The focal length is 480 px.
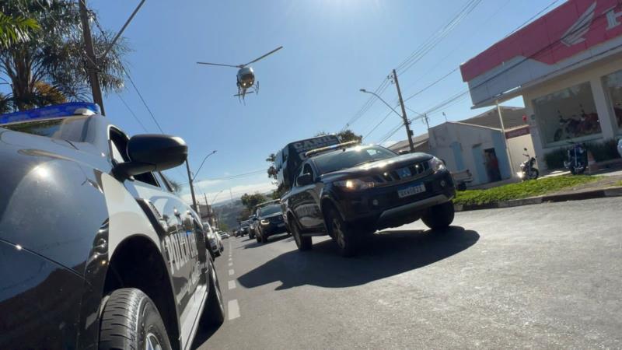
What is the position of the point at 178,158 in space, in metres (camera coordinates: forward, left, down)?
(2.59, 0.71, -0.09)

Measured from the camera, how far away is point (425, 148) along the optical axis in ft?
109

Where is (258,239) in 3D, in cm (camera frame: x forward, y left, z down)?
(1969, 213, 264)

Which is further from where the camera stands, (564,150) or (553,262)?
(564,150)

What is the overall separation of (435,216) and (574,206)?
200 centimetres

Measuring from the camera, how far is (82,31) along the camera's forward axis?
13586 mm

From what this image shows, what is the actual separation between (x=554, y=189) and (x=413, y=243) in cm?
377

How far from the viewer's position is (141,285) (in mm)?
2332

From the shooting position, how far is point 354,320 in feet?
12.5

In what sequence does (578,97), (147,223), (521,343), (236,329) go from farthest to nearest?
(578,97) > (236,329) > (521,343) > (147,223)

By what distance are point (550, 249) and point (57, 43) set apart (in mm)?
13189

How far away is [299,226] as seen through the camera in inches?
351

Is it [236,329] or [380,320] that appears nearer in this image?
[380,320]

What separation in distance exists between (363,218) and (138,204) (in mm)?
4122

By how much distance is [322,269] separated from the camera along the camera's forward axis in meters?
6.51

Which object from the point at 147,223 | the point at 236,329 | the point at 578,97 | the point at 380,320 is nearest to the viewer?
the point at 147,223

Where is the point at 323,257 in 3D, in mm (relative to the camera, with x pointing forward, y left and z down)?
(7793, -194, 1319)

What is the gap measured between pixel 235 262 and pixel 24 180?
10112 millimetres

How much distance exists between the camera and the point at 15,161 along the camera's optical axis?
162 cm

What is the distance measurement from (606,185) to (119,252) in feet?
26.6

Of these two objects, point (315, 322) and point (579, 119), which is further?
point (579, 119)

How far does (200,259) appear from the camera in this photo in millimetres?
4188

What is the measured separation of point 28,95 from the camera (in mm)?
12367
